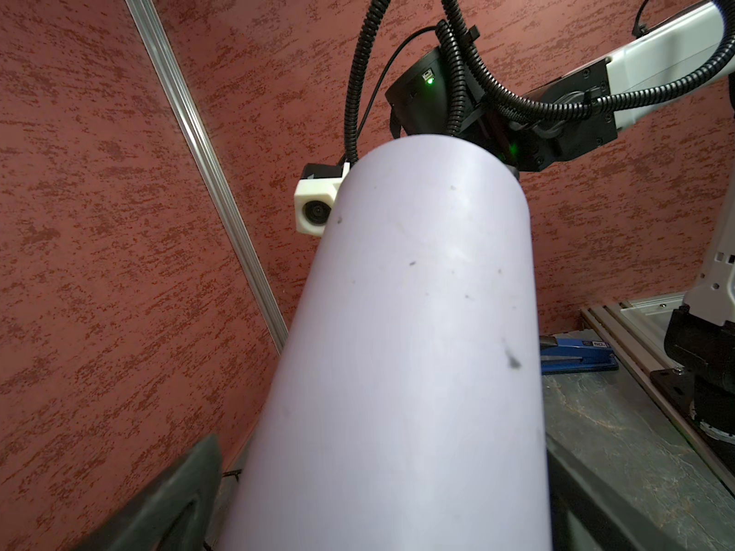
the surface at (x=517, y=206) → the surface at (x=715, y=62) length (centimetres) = 26.7
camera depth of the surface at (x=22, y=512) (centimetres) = 35.1
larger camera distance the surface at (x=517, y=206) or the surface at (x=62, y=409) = surface at (x=62, y=409)
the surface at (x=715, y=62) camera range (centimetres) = 22.3
